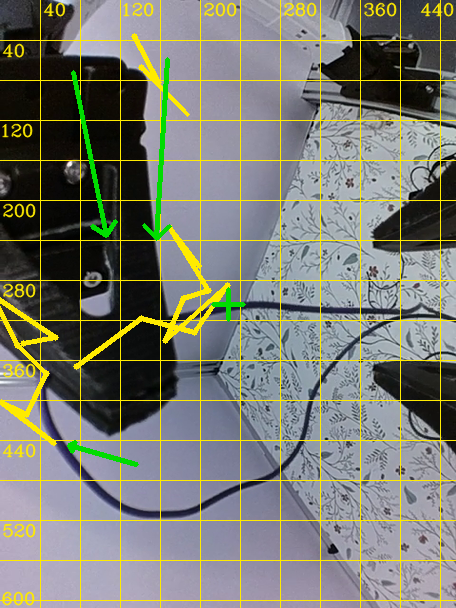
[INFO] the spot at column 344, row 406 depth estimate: 50.7 centimeters.
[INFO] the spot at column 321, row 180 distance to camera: 55.8 centimeters.
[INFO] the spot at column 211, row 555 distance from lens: 45.5 centimeters.
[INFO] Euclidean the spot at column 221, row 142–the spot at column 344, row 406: 53.8 centimeters.
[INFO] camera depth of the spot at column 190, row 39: 43.9 centimeters.
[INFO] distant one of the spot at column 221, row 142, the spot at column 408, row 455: The spot at column 221, row 142.
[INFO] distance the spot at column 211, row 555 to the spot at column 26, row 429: 43.6 centimeters.
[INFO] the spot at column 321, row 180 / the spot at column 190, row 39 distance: 36.0 centimeters.
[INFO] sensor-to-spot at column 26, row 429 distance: 54.9 centimeters.
